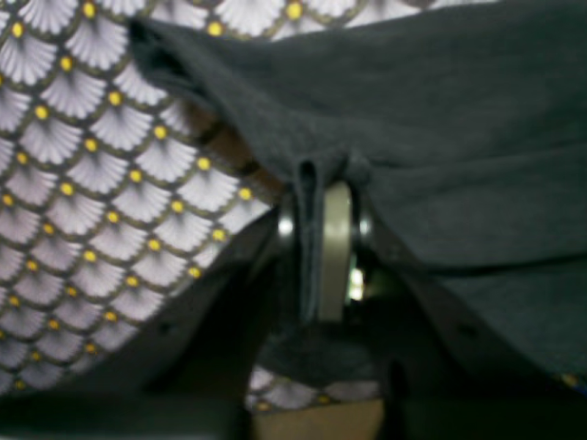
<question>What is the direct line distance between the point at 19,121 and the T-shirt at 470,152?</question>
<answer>23.2 centimeters</answer>
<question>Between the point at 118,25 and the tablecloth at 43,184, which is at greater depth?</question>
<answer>the tablecloth at 43,184</answer>
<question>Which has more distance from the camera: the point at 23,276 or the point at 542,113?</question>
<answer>the point at 23,276</answer>
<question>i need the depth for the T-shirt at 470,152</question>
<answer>15.4 centimeters</answer>
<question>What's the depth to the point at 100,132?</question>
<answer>18.3 centimeters</answer>
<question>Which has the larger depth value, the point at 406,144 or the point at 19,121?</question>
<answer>the point at 19,121</answer>
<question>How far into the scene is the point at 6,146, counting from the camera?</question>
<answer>19.0 centimeters</answer>
